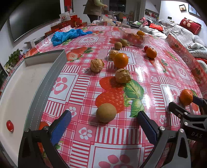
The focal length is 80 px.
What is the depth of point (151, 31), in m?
1.28
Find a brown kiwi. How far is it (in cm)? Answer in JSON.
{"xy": [106, 112], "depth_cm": 9.5}
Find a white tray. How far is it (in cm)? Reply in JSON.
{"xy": [42, 82], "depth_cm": 10.7}
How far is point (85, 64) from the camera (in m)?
0.18
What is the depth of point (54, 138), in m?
0.06
